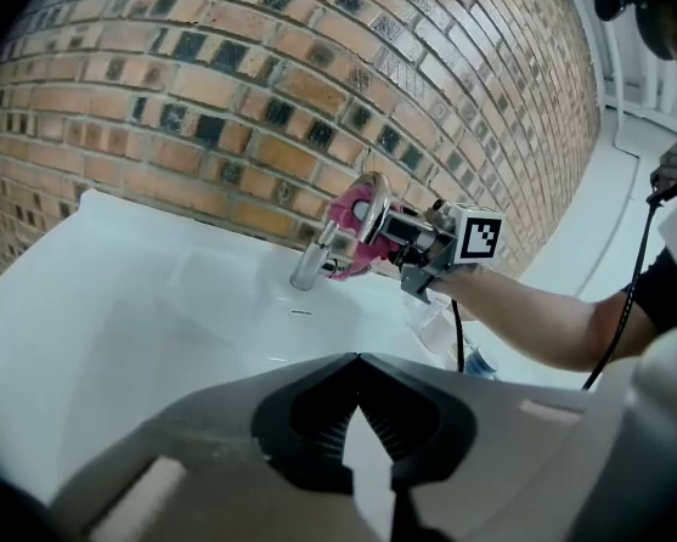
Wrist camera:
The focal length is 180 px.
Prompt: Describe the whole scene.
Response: A wide-angle view from a gripper looks over a white sink set against a brick-patterned wall. On the right, a person's bare arm reaches toward the faucet, where another gripper with a black-and-white marker is next to a pink cloth.

Prompt: Given the point at column 192, row 333 and the point at column 489, row 198, return the one farther from the camera. Reply in plain English.
Response: In this photo, of the point at column 192, row 333 and the point at column 489, row 198, the more distant one is the point at column 489, row 198.

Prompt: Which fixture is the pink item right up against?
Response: The chrome faucet

Prompt: Given the point at column 359, row 147 and the point at column 288, row 111, return the one closer to the camera. Reply in plain English.
Response: Between the point at column 359, row 147 and the point at column 288, row 111, the one closer to the camera is the point at column 288, row 111.

Prompt: I'm wondering how far the faucet at column 322, row 244 is from the point at column 368, row 309. Reply in plain English.
Response: The direct distance between the point at column 368, row 309 and the faucet at column 322, row 244 works out to 217 millimeters.

Prompt: Which would the camera see as farther away: the faucet at column 322, row 244 or the point at column 427, row 192? Reply in plain English.
Response: Measured from the camera, the farther of the faucet at column 322, row 244 and the point at column 427, row 192 is the point at column 427, row 192.

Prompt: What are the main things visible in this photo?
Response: A white sink, a chrome faucet, a pink cloth, a brick-patterned wall, a person's arm, and grippers, one bearing a black-and-white square marker.

